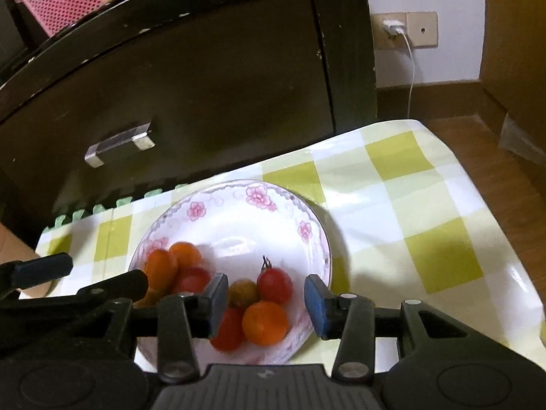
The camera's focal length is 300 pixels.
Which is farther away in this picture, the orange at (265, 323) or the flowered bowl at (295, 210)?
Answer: The flowered bowl sits farther back.
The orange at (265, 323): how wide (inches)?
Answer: Approximately 1.3 in.
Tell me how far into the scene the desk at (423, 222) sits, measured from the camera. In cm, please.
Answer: Roughly 23.3 cm from the viewpoint.
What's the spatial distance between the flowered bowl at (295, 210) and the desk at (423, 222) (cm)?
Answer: The distance is about 11.3 cm.
